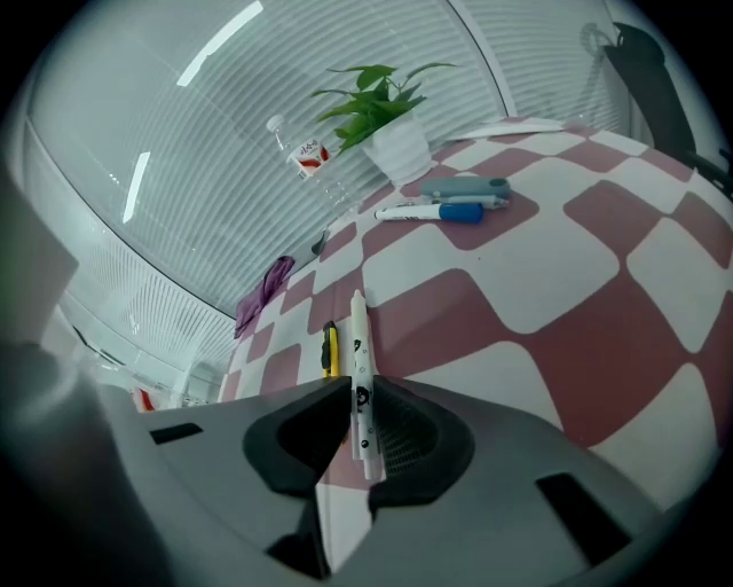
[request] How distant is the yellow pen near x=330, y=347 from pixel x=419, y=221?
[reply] A straight line from pixel x=419, y=221 to the yellow pen near x=330, y=347 would be 163mm long.
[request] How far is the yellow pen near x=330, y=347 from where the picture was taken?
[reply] In camera coordinates, the yellow pen near x=330, y=347 has a depth of 143mm.
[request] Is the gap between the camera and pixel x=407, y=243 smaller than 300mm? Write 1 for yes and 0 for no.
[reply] 1
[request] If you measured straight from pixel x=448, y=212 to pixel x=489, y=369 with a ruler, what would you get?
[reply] In the real scene, pixel x=448, y=212 and pixel x=489, y=369 are separated by 136mm, point to point.
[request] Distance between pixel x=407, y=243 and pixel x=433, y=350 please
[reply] The distance from pixel x=407, y=243 to pixel x=433, y=350 is 115mm.
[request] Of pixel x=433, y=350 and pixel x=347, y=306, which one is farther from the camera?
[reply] Ranking pixel x=347, y=306 and pixel x=433, y=350 by depth, the farther comes out as pixel x=347, y=306.
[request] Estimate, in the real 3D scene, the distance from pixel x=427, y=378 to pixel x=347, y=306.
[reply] Pixel x=427, y=378 and pixel x=347, y=306 sit about 107mm from each other.
